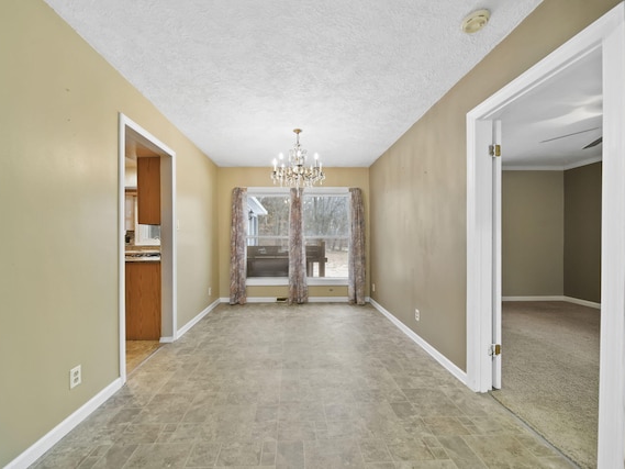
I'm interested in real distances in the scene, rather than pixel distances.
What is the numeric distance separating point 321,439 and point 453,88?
3008 mm

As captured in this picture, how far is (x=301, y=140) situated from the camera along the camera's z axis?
13.2 ft

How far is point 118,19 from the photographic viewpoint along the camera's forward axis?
5.67 ft

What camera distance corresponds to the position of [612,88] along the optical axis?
1306mm

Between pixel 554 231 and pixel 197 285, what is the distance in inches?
268

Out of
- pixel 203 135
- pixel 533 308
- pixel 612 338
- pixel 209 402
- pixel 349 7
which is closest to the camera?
pixel 612 338

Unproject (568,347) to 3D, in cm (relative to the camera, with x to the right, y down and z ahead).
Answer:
(284, 127, 330)

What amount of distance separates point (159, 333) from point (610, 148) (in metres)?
4.16

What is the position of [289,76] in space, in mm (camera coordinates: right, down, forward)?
(-204, -1344, 2398)

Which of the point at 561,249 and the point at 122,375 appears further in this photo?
the point at 561,249

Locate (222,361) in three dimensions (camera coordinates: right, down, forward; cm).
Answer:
(-93, 130, 284)

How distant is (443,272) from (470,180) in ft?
3.10

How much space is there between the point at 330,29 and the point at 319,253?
14.2 ft

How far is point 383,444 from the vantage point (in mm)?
1724

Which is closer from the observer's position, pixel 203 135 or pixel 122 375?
pixel 122 375

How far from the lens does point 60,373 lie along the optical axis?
1706 millimetres

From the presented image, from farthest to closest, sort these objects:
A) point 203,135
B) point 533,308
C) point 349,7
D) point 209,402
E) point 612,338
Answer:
point 533,308 > point 203,135 > point 209,402 > point 349,7 > point 612,338

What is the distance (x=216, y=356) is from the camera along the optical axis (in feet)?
9.73

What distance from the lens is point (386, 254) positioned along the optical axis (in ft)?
15.4

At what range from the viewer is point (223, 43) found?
197 cm

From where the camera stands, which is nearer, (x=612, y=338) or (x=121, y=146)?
(x=612, y=338)

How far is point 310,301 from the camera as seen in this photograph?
221 inches

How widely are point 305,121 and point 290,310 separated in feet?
10.4
